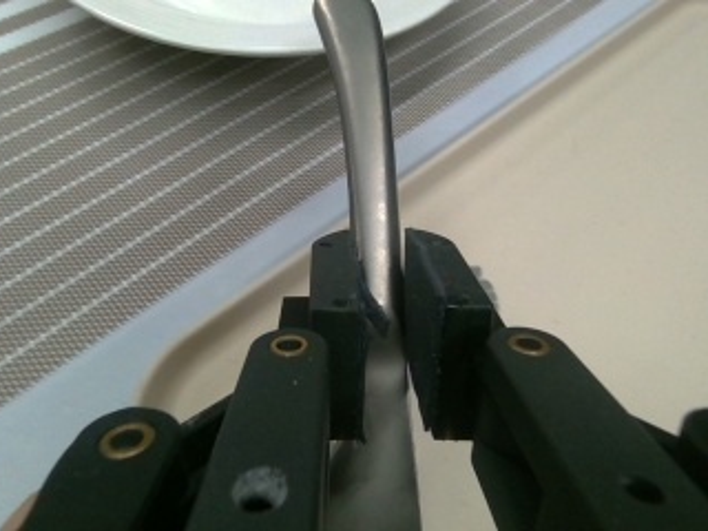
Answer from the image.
Input: Let me check the distance from the utensil at <370, 175> to the surface at <680, 167>.
A: 0.090 m
B: 0.186 m
C: 0.387 m
D: 0.043 m
Output: B
Input: Can you tell if the utensil at <370, 175> is closer to the camera than the white plate at <248, 27>?
A: No
B: Yes
Output: B
Input: How far into the scene is the surface at <5, 29>, counting from the camera?
A: 0.839 m
B: 0.219 m
C: 0.429 m
Output: B
Input: How long would a straight line from the surface at <554, 74> to the white plate at <248, 27> be?
A: 0.225 m
B: 0.083 m
C: 0.137 m
D: 0.369 m
Output: C
